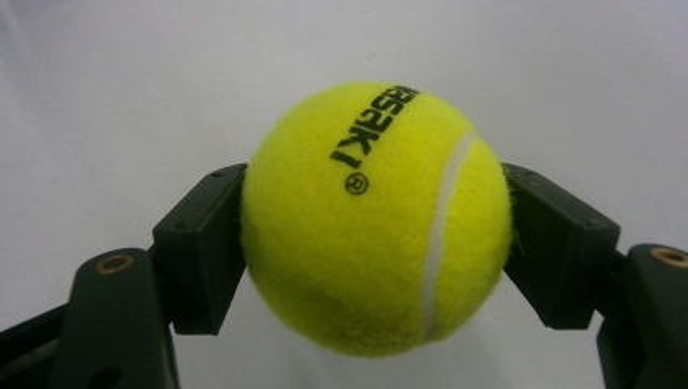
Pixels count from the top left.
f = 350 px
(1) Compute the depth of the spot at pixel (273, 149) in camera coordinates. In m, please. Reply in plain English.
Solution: I'd estimate 0.080 metres.
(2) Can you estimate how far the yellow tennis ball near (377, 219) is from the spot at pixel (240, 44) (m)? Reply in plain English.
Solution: Looks like 0.160 metres.
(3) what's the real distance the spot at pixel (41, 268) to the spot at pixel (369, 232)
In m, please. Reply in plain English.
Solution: 0.206 metres or so.
